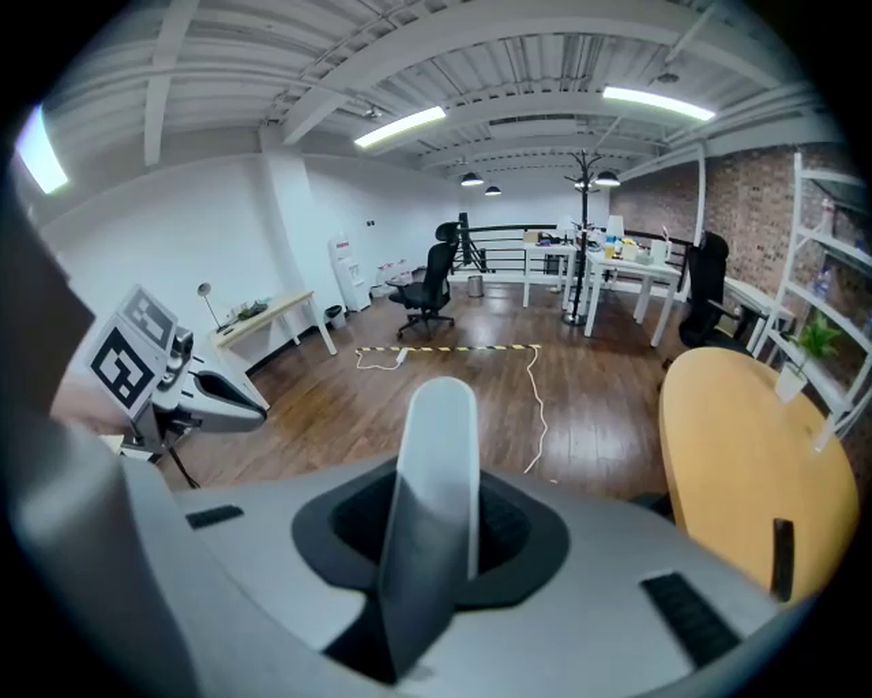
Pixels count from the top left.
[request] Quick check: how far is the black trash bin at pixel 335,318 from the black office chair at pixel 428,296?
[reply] 148.0 cm
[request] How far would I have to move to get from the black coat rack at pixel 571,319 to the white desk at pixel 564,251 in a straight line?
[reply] 74.6 cm
